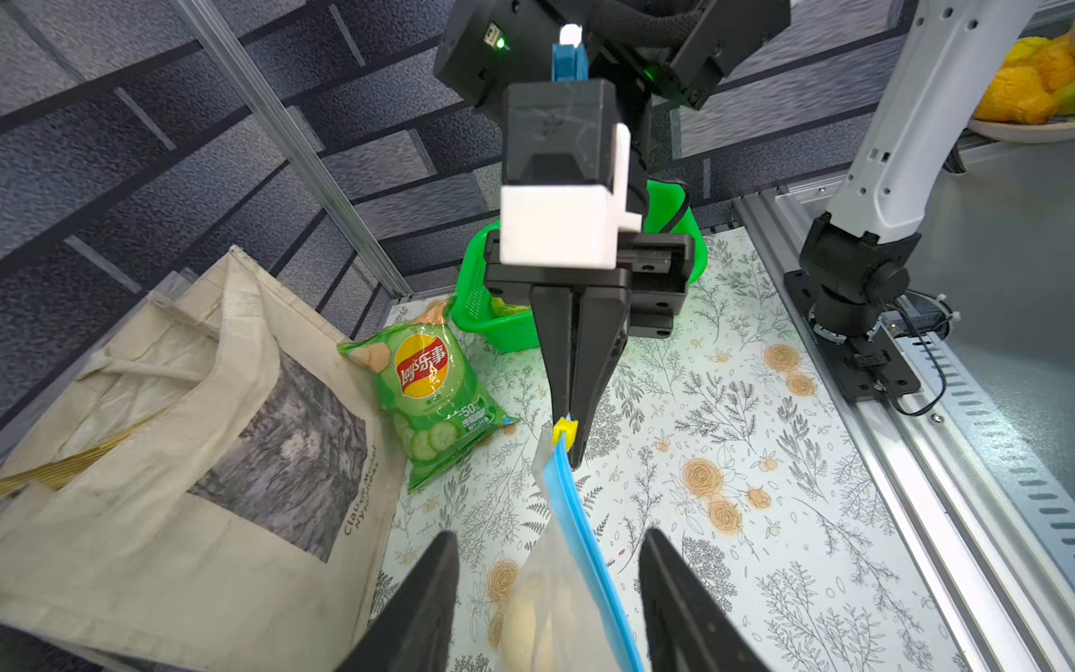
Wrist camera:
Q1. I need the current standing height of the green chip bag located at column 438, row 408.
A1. It's 143 millimeters tall.

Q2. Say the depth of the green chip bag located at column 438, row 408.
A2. It's about 478 millimeters away.

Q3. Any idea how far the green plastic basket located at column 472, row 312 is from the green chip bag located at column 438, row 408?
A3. I'd say 170 millimeters.

